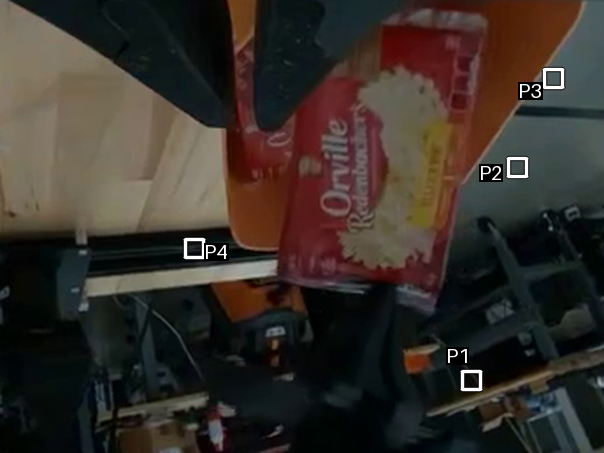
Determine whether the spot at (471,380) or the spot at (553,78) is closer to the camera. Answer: the spot at (553,78)
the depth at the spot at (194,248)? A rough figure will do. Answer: 0.7 m
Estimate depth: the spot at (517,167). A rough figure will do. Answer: 2.9 m
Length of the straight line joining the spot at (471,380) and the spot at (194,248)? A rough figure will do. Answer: 3.5 m
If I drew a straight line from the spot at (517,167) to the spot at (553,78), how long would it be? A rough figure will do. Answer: 0.7 m
